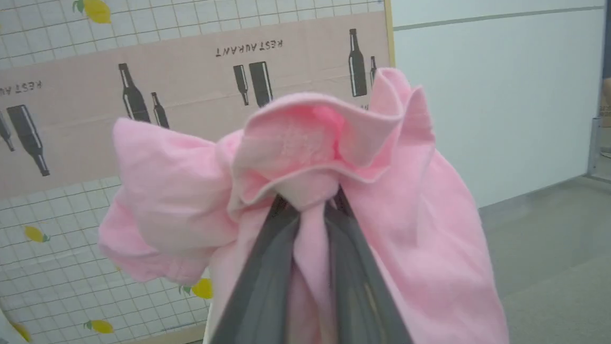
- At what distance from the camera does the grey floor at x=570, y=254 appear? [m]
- Its depth is about 0.967 metres.
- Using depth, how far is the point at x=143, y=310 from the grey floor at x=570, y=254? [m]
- About 1.540 metres apart.
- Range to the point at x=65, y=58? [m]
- Somewhere near 0.574 metres.
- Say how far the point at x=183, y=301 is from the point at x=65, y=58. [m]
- About 0.766 metres apart.
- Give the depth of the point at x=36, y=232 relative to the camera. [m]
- Close to 0.693 metres.
